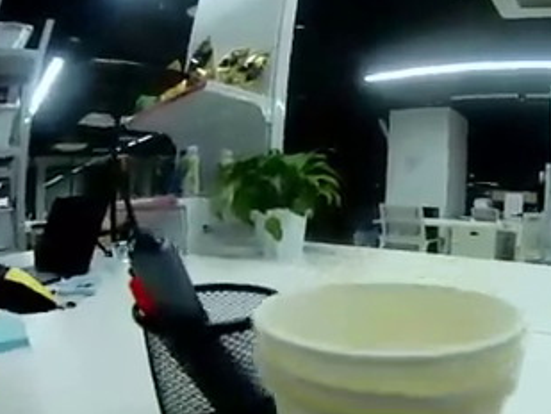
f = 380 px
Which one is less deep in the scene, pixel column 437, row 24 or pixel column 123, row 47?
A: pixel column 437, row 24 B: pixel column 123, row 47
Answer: A
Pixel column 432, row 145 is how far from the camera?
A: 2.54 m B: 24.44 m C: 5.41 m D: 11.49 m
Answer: C
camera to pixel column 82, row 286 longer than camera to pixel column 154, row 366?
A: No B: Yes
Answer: B
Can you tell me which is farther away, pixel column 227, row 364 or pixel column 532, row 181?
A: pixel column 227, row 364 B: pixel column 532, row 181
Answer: B
